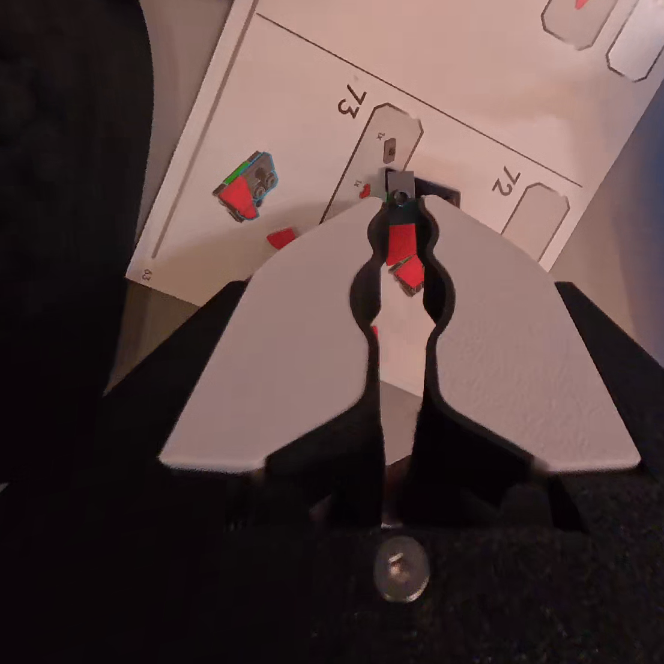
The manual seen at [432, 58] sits 0.131 meters from the camera.
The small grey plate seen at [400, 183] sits 0.141 meters from the camera.
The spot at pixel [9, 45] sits 0.125 meters from the camera.
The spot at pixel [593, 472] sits 0.063 meters from the camera.
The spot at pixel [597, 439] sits 0.065 meters from the camera.
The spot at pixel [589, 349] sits 0.076 meters from the camera.
